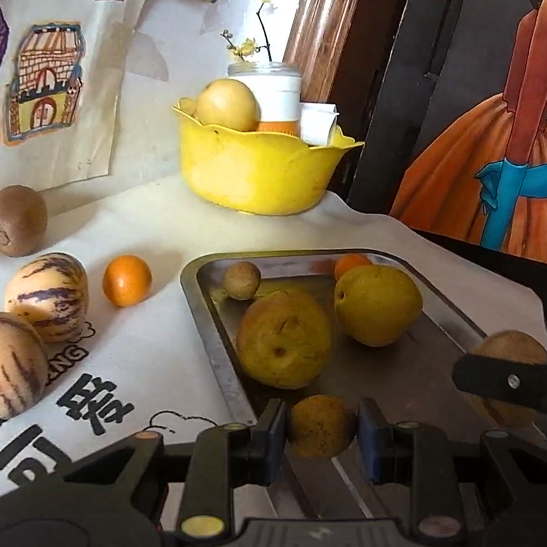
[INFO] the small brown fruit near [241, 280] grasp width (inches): 1
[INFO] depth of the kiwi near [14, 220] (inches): 9
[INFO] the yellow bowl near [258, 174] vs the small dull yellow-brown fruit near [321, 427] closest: small dull yellow-brown fruit
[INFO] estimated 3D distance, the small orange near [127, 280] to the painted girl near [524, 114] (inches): 33
